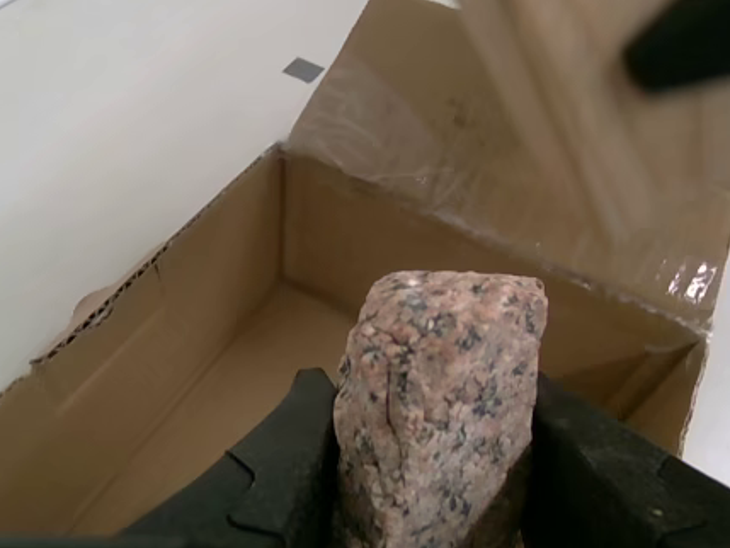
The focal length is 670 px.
[INFO] depth at the spot at pixel (470, 365): 70 millimeters
[INFO] estimated depth of the spot at pixel (24, 477): 236 millimeters
[INFO] real distance the spot at pixel (404, 220) to the spot at pixel (431, 119): 44 millimeters
[INFO] dist the spot at pixel (513, 165) to the spot at pixel (671, 108): 161 millimeters
[INFO] the spot at pixel (671, 108) depth: 103 millimeters
[INFO] the spot at pixel (404, 220) camera distance: 287 millimeters
[INFO] range to the spot at pixel (431, 119): 270 millimeters
